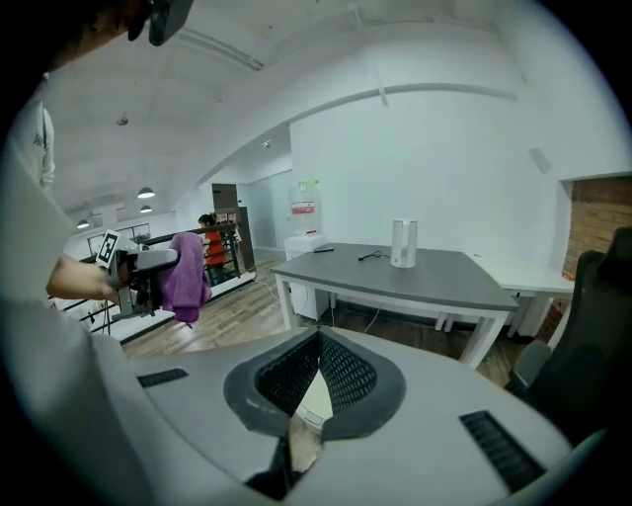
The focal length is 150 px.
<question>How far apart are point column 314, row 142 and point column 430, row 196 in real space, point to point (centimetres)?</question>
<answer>around 116.2 centimetres</answer>
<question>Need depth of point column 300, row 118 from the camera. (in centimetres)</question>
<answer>around 126.0 centimetres</answer>
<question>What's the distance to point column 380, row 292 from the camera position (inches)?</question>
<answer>around 22.0 inches</answer>
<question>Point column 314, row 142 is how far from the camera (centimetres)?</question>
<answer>around 127.4 centimetres</answer>
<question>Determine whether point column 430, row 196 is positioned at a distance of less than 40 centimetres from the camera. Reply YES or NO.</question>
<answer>NO</answer>
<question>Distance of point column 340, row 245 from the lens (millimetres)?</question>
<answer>around 1337 millimetres</answer>
